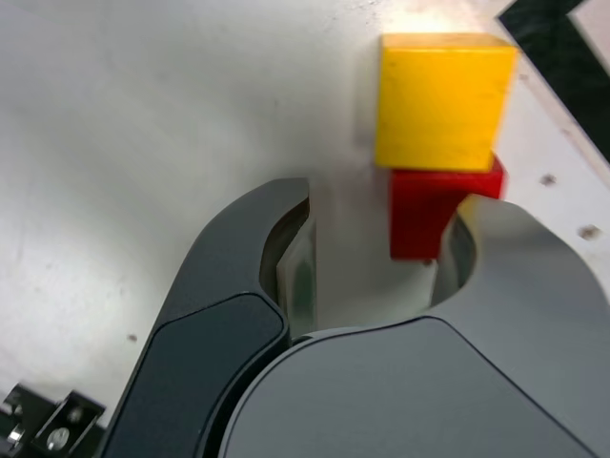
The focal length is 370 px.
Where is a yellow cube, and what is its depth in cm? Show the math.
Position in the image: (443, 83)
Edges: (379, 97), (503, 104)
Apparent size = sqrt((503 - 379)^2 + (104 - 97)^2) = 124 px
Actual size: about 4.1 cm
Depth = focal length * actual size / apparent size = 370 * 4.1 / 124 = 12.2 cm
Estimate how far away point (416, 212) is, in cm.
14.3
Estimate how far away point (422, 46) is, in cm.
11.9
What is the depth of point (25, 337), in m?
0.300
